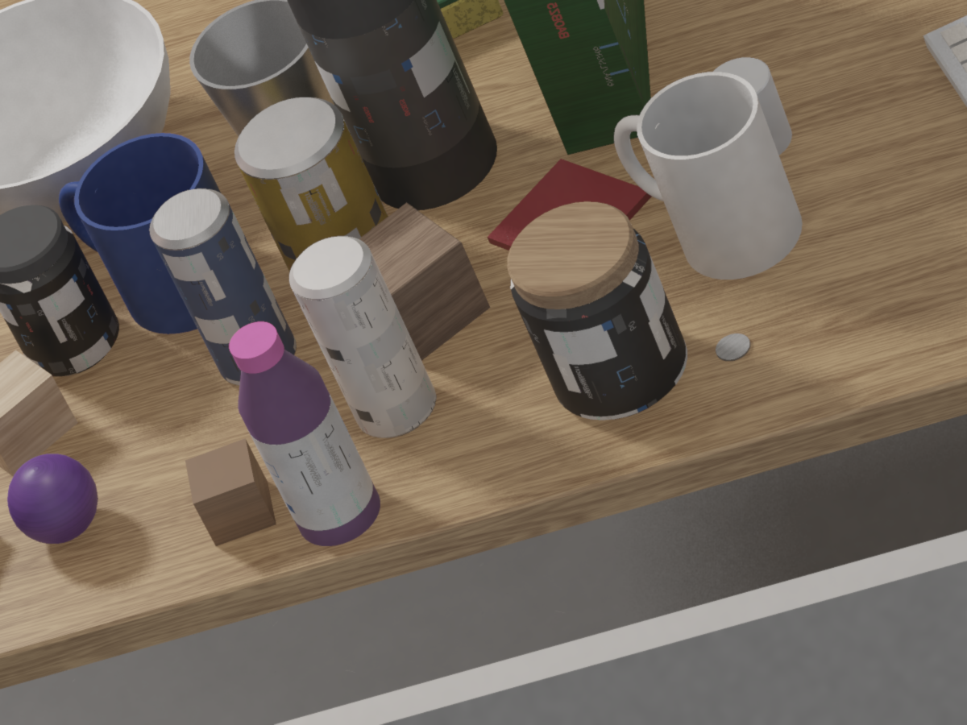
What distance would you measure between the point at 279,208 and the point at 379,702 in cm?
62.6

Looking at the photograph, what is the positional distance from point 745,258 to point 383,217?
26.0 centimetres

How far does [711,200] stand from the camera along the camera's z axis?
2672mm

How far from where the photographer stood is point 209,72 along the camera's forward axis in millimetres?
2909

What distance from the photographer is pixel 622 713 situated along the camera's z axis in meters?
2.220

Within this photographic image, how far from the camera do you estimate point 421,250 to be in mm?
2736

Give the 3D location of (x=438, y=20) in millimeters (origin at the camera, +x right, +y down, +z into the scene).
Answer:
(-29, -220, 2792)

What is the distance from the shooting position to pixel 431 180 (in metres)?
2.840

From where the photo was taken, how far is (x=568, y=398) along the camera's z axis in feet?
8.729

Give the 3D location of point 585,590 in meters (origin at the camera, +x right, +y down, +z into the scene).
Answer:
(0.082, 0.184, 3.517)

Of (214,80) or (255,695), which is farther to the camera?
(255,695)

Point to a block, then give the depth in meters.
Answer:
[426,277], 2.727 meters

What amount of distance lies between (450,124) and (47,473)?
0.354 meters

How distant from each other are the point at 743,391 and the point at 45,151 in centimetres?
61.8

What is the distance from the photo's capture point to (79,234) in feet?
9.479

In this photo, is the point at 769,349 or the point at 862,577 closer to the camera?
the point at 862,577

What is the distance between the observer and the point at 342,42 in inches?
108.61
